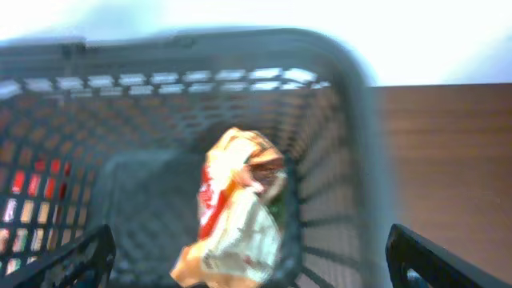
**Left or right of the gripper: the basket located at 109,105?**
Left, that's it.

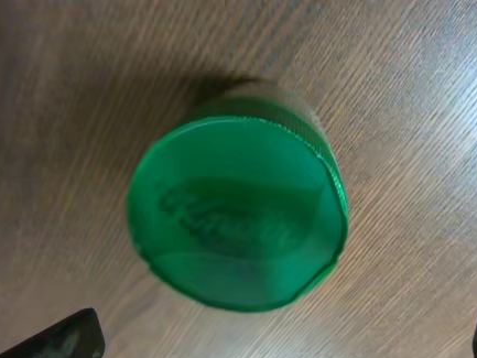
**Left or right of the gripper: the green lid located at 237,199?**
Left, that's it.

